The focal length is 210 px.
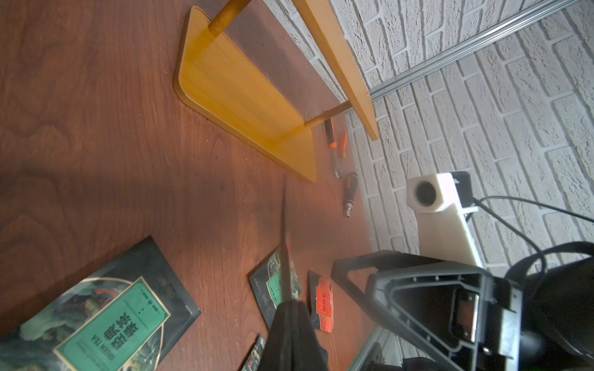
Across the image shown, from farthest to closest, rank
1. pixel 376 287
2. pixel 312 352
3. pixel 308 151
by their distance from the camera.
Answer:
pixel 308 151
pixel 376 287
pixel 312 352

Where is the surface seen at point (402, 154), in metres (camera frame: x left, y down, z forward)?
(-0.395, -0.121, 0.744)

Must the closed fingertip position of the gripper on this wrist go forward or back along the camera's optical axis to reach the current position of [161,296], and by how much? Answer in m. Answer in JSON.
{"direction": "forward", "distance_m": 0.069}

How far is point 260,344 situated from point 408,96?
0.848m

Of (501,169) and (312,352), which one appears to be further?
(501,169)

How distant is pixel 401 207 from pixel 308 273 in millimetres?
527

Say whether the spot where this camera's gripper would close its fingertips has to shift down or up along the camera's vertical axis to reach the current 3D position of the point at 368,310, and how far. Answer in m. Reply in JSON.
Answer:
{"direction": "down", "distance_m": 0.028}

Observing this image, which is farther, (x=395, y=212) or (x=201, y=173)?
(x=395, y=212)

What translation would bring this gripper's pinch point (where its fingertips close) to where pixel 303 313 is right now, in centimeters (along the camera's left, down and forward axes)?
(-0.4, -0.5, -1.3)

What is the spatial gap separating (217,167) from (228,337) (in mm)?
166

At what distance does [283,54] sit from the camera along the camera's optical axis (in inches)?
18.16

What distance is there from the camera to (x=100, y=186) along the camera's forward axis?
0.151m

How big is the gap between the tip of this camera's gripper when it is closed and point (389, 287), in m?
0.080

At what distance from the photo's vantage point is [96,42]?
6.74 inches

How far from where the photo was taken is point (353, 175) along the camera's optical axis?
62.3cm

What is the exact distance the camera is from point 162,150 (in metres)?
0.194

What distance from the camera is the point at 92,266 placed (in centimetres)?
13.9

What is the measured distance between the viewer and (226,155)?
0.847ft

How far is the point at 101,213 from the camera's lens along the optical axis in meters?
0.149

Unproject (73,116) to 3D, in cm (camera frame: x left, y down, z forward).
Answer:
(15.7, -5.0, 14.8)

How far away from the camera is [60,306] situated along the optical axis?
4.77 inches

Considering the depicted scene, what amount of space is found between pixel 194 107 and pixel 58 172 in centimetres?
13.0

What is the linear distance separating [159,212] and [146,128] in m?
0.073

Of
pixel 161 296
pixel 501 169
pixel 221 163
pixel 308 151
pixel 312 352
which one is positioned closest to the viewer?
pixel 312 352

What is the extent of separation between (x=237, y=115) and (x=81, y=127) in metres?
0.160

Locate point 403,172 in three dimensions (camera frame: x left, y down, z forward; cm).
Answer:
(-39.3, -5.9, 73.5)

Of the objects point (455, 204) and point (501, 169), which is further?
point (501, 169)
